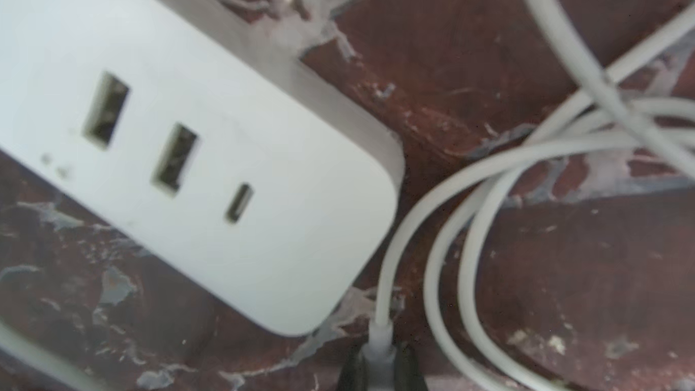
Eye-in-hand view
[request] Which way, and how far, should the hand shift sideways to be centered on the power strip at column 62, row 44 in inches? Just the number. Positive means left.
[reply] +2.1
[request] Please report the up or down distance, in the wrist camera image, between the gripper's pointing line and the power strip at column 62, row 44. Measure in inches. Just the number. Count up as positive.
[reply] +3.1
